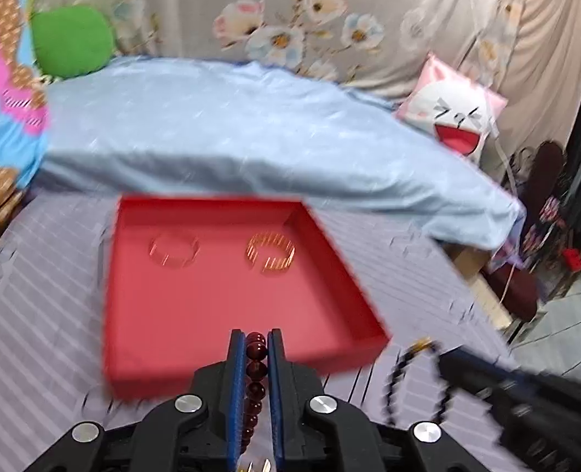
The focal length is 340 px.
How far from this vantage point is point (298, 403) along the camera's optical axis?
76 mm

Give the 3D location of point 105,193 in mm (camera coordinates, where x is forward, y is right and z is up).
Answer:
(511, -313, 76)

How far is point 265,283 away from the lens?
0.38 meters

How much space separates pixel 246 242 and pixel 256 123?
0.39 m

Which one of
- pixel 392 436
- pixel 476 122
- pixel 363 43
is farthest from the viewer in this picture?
pixel 363 43

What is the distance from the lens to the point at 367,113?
1130mm

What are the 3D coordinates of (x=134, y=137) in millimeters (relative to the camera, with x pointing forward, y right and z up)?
(526, -268, 177)

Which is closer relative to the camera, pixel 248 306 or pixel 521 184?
pixel 248 306

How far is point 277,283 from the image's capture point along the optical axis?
1.252ft

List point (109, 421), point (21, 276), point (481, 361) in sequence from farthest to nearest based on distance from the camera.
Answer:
point (21, 276) > point (109, 421) > point (481, 361)

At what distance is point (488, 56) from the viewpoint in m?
1.09

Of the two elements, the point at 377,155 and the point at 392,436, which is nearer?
the point at 392,436

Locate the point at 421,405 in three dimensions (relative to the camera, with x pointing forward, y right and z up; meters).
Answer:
(0.289, 0.135, -0.166)

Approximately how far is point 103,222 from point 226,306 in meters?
0.21

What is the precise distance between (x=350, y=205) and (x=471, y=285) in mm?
577

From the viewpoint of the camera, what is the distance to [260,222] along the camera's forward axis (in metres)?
0.45

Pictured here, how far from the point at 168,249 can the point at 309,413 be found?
345mm

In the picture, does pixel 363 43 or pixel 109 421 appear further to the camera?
pixel 363 43

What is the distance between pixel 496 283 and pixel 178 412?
116.9 centimetres

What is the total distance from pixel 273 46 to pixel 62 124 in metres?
0.90

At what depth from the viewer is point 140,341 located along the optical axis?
27.1cm

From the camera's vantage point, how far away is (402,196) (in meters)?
0.69

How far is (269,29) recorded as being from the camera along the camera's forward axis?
109.4 centimetres
